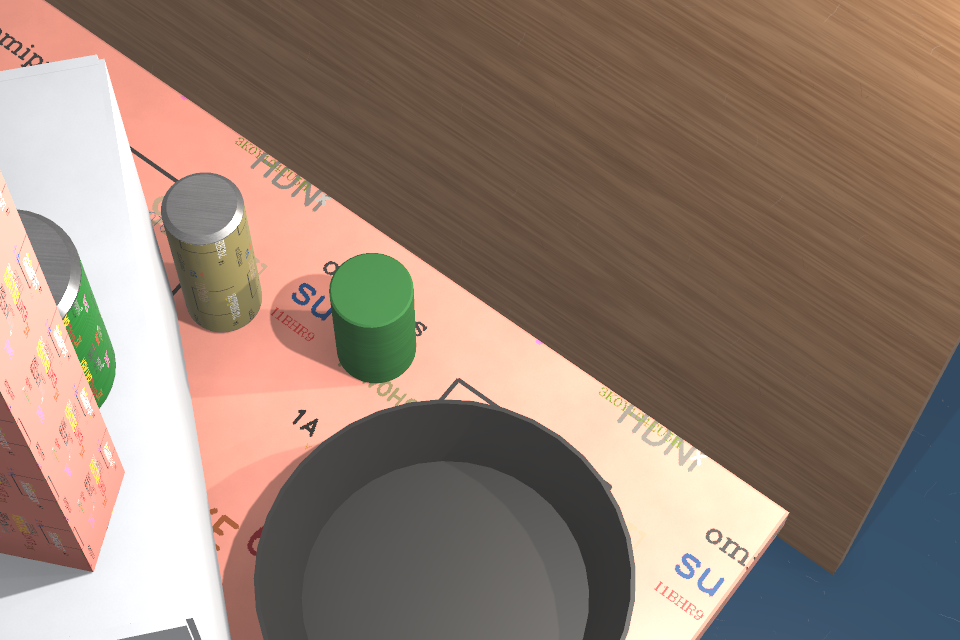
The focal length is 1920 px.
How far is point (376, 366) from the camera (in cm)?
128.9
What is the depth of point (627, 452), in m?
1.29
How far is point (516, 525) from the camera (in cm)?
126.5
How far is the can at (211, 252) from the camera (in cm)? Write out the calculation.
Real size ≈ 5.1 cm
Opposite edges: (174, 262), (251, 242)
Apparent size = √((251 − 174)² + (262 − 242)²) = 80 px
Depth = focal length × real size ÷ apparent size = 1920 × 5.1 ÷ 80 = 122.4 cm
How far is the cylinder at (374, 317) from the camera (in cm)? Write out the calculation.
Real size ≈ 5.3 cm
Opposite edges: (333, 320), (414, 315)
Apparent size = √((414 − 333)² + (320 − 315)²) = 81 px
Depth = focal length × real size ÷ apparent size = 1920 × 5.3 ÷ 81 = 125.6 cm
